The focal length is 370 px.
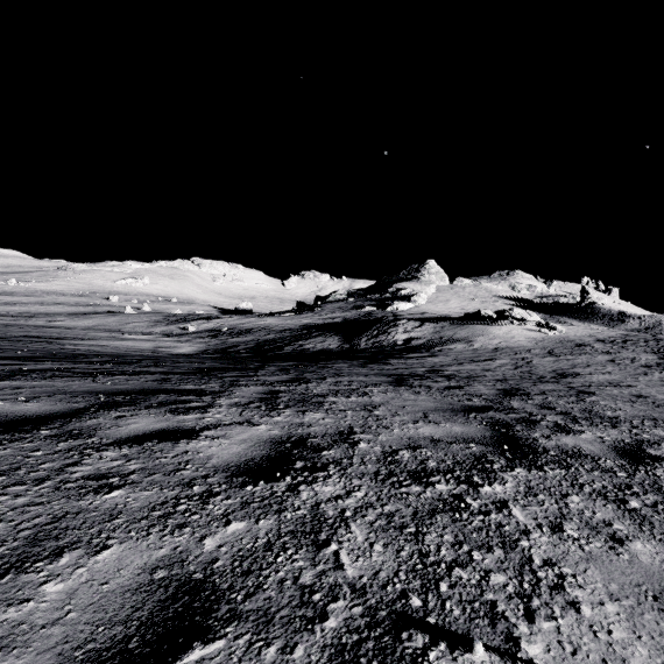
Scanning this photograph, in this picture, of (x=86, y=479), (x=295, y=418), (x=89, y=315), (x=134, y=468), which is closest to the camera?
(x=86, y=479)

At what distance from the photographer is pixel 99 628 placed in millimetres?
1165

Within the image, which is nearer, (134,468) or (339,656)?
(339,656)

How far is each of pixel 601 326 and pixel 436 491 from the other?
176 ft

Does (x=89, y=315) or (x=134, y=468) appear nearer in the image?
(x=134, y=468)

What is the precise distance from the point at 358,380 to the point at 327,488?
210 inches

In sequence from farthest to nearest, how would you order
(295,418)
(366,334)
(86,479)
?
(366,334), (295,418), (86,479)

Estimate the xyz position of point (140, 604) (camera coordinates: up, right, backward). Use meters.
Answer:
(-0.89, -0.62, -1.27)

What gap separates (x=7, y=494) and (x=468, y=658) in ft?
7.14

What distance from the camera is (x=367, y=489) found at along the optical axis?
7.37 ft

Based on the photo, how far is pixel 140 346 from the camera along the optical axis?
2382 cm

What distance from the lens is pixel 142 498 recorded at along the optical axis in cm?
198

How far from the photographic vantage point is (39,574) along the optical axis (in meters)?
1.38

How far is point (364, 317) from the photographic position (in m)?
47.5

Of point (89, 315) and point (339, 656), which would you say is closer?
point (339, 656)

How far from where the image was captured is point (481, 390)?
283 inches

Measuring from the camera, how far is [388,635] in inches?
46.6

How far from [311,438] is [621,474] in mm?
2426

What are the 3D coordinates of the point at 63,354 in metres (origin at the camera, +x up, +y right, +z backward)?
(-0.60, -6.98, -10.07)

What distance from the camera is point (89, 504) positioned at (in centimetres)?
188

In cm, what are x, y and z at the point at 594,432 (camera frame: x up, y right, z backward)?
(-114, 298, -412)

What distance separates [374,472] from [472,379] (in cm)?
756

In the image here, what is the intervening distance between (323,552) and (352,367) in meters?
9.50
